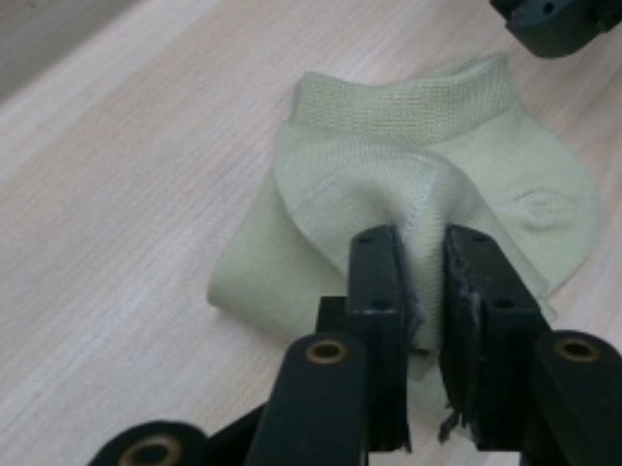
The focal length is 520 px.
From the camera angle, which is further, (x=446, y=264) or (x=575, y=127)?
(x=575, y=127)

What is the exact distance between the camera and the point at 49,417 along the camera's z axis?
139 millimetres

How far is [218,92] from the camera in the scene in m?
0.166

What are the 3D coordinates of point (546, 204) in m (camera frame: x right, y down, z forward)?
(0.075, -0.009, 0.157)

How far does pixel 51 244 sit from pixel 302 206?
0.280 feet

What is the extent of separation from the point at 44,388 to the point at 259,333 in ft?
0.179

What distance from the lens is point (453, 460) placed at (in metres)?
0.135

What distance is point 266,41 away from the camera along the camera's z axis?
172 mm

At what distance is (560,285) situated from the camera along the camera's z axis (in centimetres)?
15.0

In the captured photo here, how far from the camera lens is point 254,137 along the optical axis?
0.162 metres

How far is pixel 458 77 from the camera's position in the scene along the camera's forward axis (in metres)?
0.150

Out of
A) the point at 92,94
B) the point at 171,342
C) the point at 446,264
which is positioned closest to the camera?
the point at 446,264

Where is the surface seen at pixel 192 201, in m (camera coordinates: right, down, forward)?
(-0.033, -0.009, 0.156)

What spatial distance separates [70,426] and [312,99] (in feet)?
0.360

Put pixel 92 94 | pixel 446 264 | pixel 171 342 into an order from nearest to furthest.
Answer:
1. pixel 446 264
2. pixel 171 342
3. pixel 92 94

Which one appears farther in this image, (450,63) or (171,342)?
(450,63)

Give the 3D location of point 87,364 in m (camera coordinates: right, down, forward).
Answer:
(-0.057, 0.034, 0.142)

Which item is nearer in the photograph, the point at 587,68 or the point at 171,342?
the point at 171,342

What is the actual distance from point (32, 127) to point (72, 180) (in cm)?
2.1

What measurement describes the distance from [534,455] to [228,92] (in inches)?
5.36

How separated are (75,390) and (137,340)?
19 millimetres

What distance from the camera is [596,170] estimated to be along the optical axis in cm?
16.1

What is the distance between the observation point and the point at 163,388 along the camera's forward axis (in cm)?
14.1
